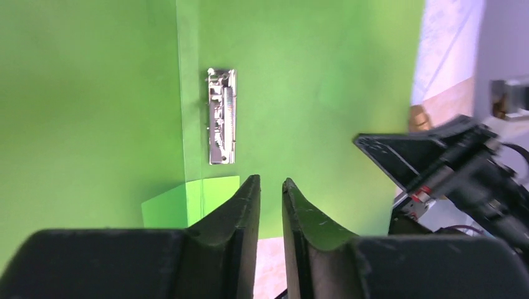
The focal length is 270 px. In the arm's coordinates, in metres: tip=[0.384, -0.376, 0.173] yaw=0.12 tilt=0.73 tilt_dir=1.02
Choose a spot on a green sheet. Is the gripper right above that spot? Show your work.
Green sheet: pixel (320, 54)
Spot straight below the gripper: (197, 127)
Gap right in the picture ≈ 0.149 m
Gap up in the picture ≈ 0.072 m
Picture right, in the arm's axes = (cos(yaw), sin(yaw)) = (cos(0.12), sin(0.12)) = (0.993, 0.120)
Picture up, in the arm's axes = (-sin(yaw), cos(yaw)) = (-0.120, 0.993)
Move = gap right × picture right + gap up × picture up = 0.149 × (0.993, 0.120) + 0.072 × (-0.120, 0.993) = (0.139, 0.089) m
Target = tip + move = (0.384, -0.376) + (0.139, 0.089) = (0.523, -0.287) m
Distance to move = √(0.139² + 0.089²) = 0.165 m
Lined up (within 0.02 m)? 0.165 ≥ 0.02, so no
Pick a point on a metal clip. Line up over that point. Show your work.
Metal clip: pixel (221, 77)
Spot straight below the gripper: (197, 127)
Gap right in the picture ≈ 0.026 m
Gap up in the picture ≈ 0.048 m
Picture right, in the arm's axes = (cos(yaw), sin(yaw)) = (cos(0.12), sin(0.12)) = (0.993, 0.120)
Picture up, in the arm's axes = (-sin(yaw), cos(yaw)) = (-0.120, 0.993)
Move = gap right × picture right + gap up × picture up = 0.026 × (0.993, 0.120) + 0.048 × (-0.120, 0.993) = (0.020, 0.051) m
Target = tip + move = (0.384, -0.376) + (0.020, 0.051) = (0.404, -0.325) m
Distance to move = √(0.020² + 0.051²) = 0.055 m
Lined up before moving (within 0.02 m)? 0.055 ≥ 0.02, so no
